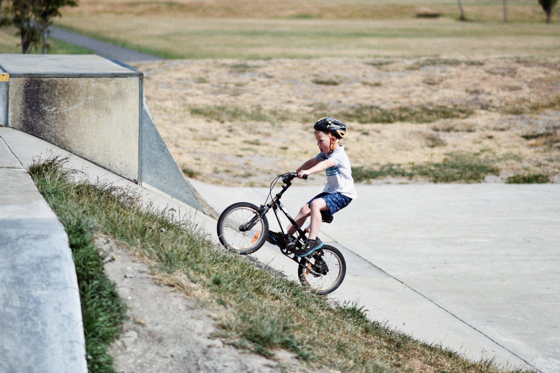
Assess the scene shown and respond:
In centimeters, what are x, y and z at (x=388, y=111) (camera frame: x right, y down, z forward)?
(423, -294, 2275)

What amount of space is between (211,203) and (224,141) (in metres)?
7.19

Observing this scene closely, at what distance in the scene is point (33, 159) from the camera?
232 inches

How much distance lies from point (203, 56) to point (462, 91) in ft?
48.5

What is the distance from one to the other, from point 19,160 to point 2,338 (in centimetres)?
301

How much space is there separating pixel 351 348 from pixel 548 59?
2973cm

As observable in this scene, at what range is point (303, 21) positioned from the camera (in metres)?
63.3

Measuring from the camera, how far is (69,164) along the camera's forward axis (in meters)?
6.89

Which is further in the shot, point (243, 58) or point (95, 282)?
point (243, 58)

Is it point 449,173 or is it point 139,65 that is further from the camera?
point 139,65

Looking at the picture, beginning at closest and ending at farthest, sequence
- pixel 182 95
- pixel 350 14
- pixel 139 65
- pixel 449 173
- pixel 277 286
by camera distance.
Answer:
pixel 277 286
pixel 449 173
pixel 182 95
pixel 139 65
pixel 350 14

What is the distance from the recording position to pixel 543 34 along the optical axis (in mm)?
49219

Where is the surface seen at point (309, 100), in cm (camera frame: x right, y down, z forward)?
(119, -349, 2380)

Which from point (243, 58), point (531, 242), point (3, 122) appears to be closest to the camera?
point (3, 122)

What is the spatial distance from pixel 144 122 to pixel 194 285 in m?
4.32

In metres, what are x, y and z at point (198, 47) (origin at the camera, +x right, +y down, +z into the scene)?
(-5.21, -8.86, 37.22)

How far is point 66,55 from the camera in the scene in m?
11.1

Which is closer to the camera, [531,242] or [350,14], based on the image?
[531,242]

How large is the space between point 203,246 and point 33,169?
184cm

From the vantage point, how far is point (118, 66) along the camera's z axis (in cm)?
907

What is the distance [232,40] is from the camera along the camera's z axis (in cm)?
4159

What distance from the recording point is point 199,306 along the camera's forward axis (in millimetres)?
4270

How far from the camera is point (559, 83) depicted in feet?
84.4
